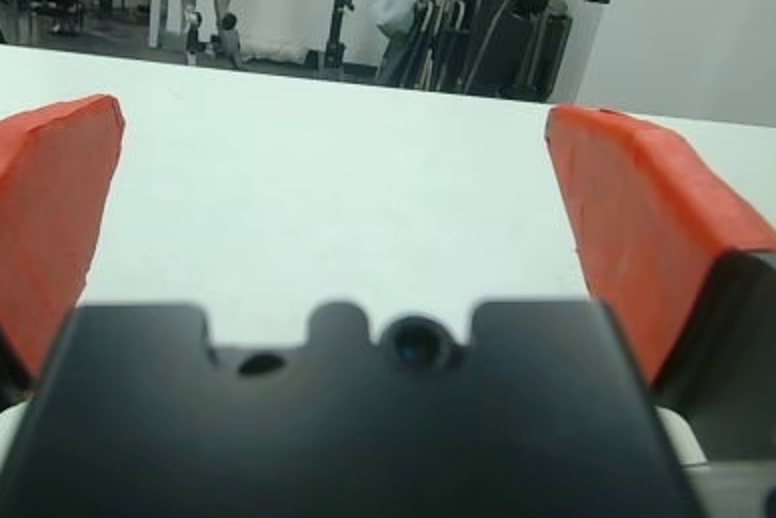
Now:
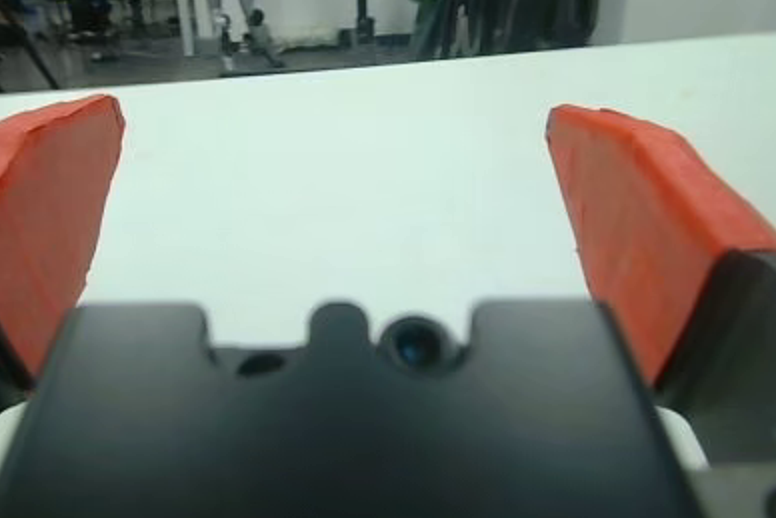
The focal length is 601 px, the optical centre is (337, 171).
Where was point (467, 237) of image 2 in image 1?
[412, 256]
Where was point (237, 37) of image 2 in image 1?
[205, 37]
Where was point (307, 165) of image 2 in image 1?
[261, 162]
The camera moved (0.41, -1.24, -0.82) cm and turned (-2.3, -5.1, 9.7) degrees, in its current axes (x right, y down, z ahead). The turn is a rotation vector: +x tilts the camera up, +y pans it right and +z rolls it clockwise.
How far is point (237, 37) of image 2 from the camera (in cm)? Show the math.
Match in image 1: (205, 37)
Lens distortion: small
With the camera's turn undone = (205, 37) rotated by (2.3, 5.1, -9.7) degrees = (237, 34)
Shift in y = 34 − 37 = -3 px, too small to triangulate
Depth by eye ≈ 300.6 cm
